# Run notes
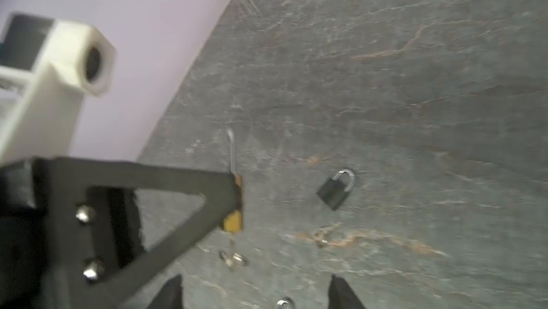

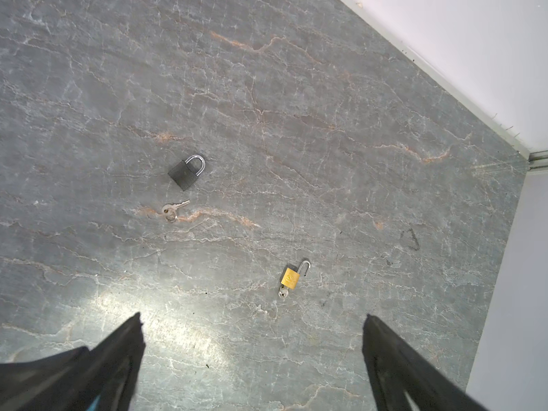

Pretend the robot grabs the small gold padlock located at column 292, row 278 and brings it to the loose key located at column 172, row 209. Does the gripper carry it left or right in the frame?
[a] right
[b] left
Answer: b
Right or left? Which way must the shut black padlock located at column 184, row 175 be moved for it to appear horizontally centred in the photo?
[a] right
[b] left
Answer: a
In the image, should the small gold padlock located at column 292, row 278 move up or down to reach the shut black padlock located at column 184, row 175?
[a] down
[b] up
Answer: b
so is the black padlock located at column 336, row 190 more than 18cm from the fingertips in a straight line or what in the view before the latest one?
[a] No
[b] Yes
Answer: b
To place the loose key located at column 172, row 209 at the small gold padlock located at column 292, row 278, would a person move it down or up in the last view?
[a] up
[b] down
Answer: b
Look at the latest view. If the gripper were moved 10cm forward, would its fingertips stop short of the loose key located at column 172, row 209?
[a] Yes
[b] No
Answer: a
